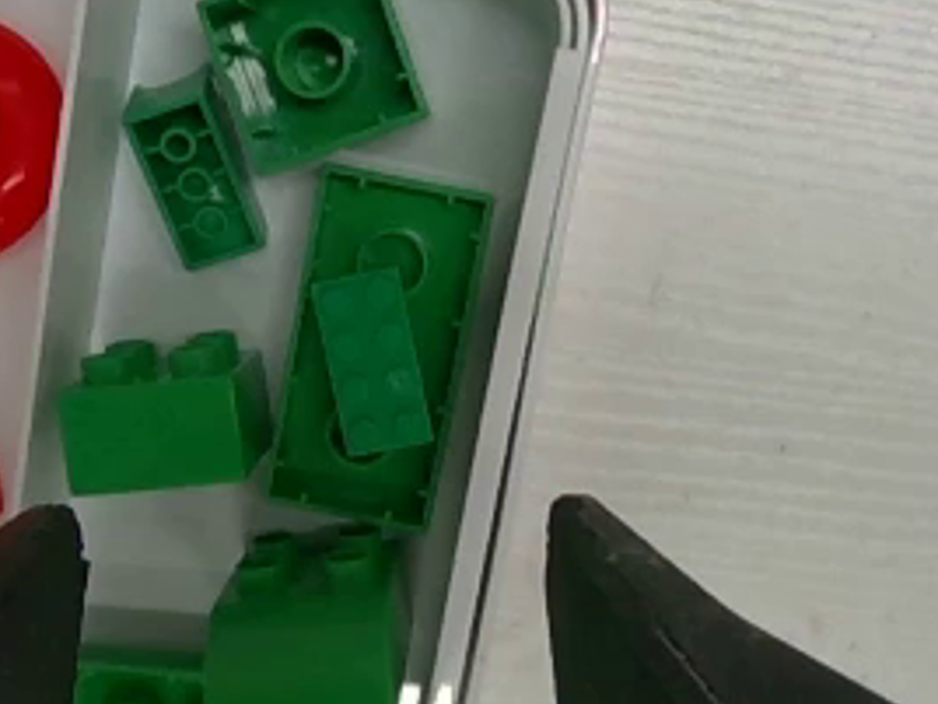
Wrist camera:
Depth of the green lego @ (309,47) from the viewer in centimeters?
24.7
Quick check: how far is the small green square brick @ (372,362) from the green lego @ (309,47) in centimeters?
5.7
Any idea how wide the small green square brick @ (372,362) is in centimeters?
1.5
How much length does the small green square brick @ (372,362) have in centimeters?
3.1
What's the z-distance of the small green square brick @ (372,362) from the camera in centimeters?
24.2
